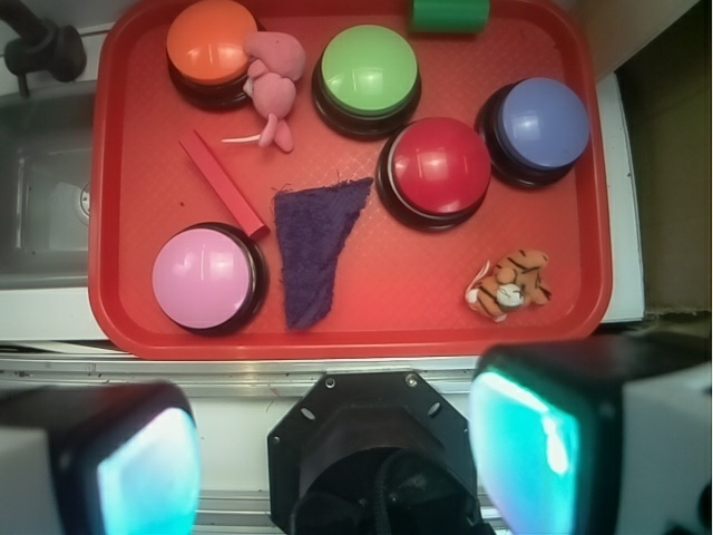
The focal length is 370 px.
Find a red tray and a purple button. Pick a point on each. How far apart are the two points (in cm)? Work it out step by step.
Red tray: at (404, 278), depth ≈ 29.0 cm
Purple button: at (543, 125), depth ≈ 26.8 cm
Gap across the image ≈ 15.4 cm
Depth gap = 29.0 - 26.8 = 2.2 cm
Distance = sqrt(gap across the image^2 + depth gap^2) = sqrt(15.4^2 + 2.2^2) = 15.6 cm
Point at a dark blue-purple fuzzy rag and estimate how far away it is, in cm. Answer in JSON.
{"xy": [315, 220], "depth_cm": 27.6}
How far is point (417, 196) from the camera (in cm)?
26.3
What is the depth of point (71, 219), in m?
0.28
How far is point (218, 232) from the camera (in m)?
0.26
